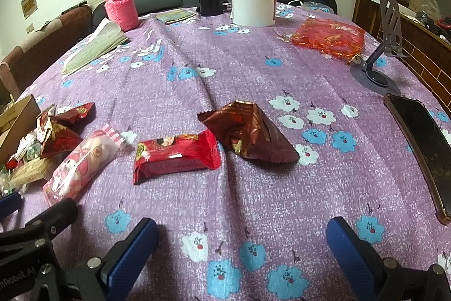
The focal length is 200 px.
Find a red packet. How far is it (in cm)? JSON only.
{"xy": [190, 152], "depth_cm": 12.6}
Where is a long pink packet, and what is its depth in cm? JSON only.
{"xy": [95, 152], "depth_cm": 13.0}
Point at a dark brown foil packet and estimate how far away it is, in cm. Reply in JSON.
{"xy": [241, 127], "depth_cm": 13.1}
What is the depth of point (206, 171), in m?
0.135
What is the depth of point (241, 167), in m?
0.137
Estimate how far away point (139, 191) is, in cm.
12.7
